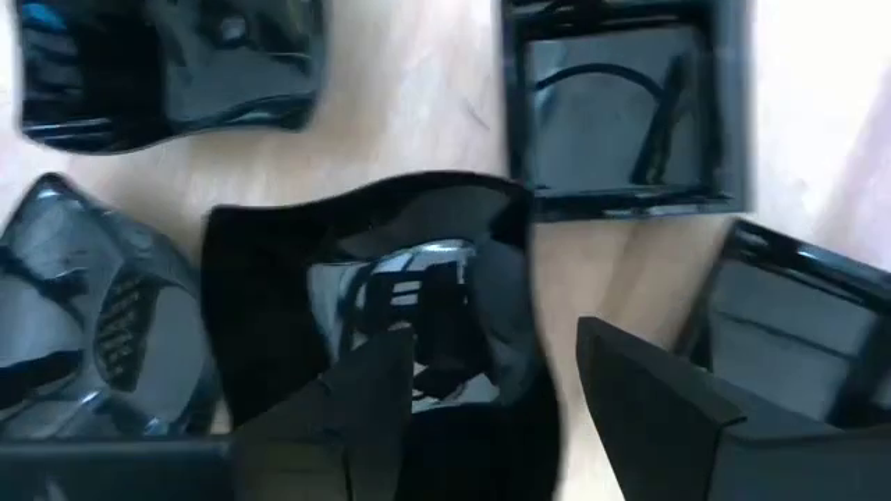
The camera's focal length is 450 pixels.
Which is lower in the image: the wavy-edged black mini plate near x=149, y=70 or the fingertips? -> the fingertips
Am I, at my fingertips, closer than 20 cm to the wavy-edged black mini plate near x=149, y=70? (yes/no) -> yes
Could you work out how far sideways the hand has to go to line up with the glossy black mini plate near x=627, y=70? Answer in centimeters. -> 3.8 cm right
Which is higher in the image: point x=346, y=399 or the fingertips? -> the fingertips
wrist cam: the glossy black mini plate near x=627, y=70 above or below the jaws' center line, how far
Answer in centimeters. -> 6.1 cm up
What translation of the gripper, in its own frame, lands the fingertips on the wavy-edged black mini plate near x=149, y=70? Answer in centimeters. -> 10.4 cm left, 6.2 cm up, 5.4 cm forward
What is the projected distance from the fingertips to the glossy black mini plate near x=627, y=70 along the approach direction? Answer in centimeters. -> 3.5 cm
